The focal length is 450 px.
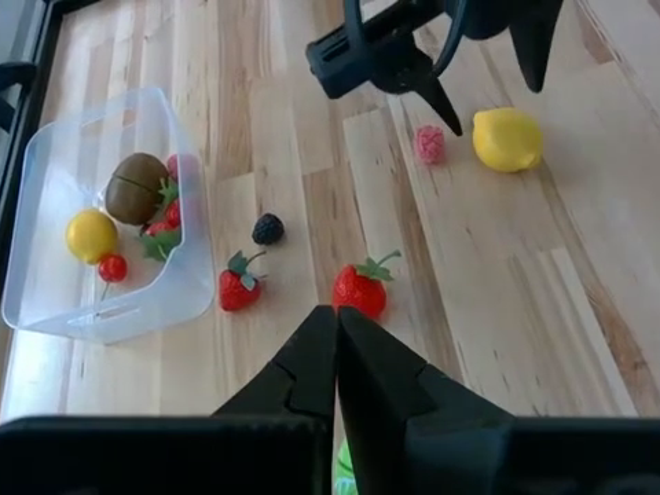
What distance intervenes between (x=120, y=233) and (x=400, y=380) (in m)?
0.392

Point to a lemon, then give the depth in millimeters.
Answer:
(91,235), 370 millimeters

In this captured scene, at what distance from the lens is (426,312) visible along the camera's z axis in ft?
1.001

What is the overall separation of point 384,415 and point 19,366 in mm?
414

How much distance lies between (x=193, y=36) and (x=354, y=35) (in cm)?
33.9

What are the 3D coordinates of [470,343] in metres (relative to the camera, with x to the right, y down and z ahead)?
(0.090, 0.061, 0.291)

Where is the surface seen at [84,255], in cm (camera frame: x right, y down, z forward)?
(-21.2, 0.7, 37.0)

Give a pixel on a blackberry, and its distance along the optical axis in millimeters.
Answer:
(268, 228), 347 millimeters

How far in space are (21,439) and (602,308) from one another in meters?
0.315

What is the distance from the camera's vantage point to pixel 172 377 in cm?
32.9

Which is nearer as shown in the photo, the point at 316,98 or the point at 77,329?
the point at 77,329

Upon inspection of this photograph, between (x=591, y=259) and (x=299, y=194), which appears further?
(x=299, y=194)

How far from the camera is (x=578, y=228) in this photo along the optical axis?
1.003ft

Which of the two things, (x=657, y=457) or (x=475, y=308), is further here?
(x=475, y=308)

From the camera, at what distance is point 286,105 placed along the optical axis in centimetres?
42.0

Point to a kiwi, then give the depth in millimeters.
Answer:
(135, 186), 374 millimeters

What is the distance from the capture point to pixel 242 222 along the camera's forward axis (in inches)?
14.75

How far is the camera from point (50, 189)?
16.79 inches

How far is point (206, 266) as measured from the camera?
353 millimetres

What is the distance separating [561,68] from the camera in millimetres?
364
